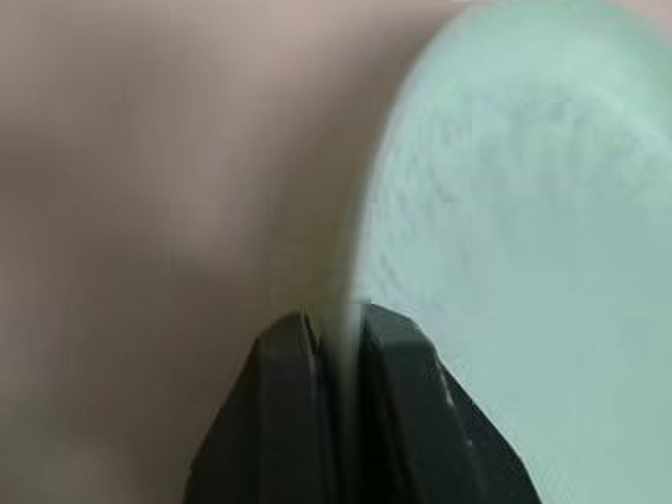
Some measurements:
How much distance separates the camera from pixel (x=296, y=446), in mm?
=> 62 mm from the camera.
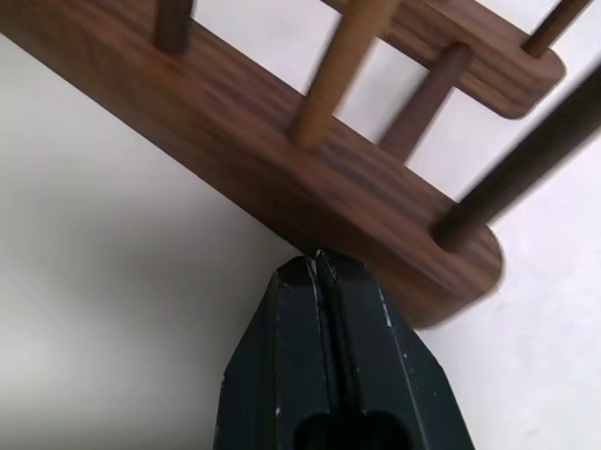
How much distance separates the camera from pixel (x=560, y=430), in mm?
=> 102 mm from the camera.
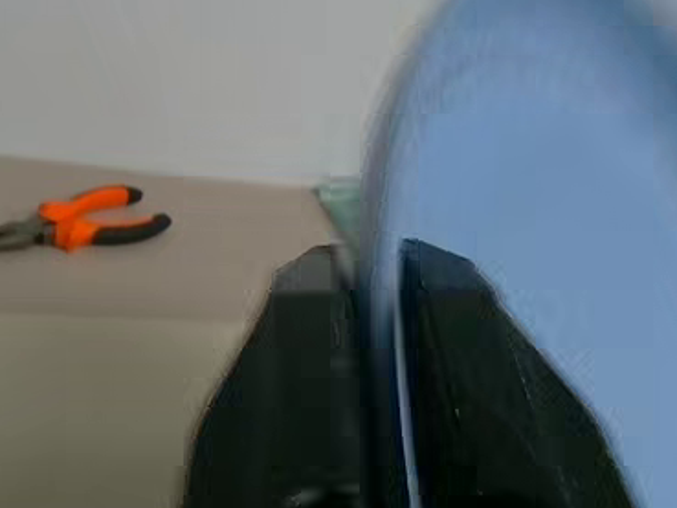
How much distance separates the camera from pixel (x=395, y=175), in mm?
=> 96 mm from the camera.
